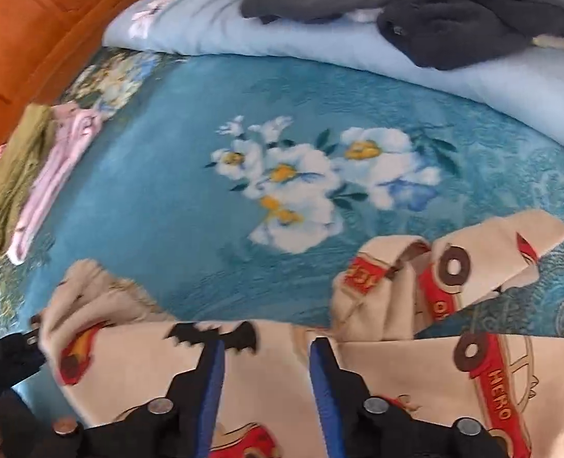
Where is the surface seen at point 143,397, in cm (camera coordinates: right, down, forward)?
(-6.9, 8.4, 13.1)

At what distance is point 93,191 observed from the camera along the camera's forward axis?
40.1cm

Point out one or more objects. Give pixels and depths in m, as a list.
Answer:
- pants (420,371): 0.145 m
- teal floral blanket (173,179): 0.340 m
- folded pink garment (52,179): 0.431 m

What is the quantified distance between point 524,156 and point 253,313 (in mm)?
264

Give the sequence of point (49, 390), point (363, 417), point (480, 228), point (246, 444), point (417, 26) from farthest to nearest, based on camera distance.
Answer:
point (49, 390) > point (417, 26) > point (480, 228) > point (246, 444) > point (363, 417)

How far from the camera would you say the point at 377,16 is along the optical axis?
0.232 meters

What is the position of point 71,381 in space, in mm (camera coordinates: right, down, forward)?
(-118, 83, 133)

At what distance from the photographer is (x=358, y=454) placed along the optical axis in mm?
60

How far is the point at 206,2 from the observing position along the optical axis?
15.73 inches

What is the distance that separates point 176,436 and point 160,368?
0.086m

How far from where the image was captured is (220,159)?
32.6cm

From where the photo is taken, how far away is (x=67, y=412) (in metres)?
0.262

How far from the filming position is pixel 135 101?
0.464m

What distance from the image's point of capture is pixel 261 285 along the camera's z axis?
0.811 feet

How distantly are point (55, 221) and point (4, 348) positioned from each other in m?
0.350

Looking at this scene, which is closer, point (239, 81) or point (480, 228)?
point (480, 228)

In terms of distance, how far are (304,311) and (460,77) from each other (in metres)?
0.242

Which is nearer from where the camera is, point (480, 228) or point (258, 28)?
point (480, 228)
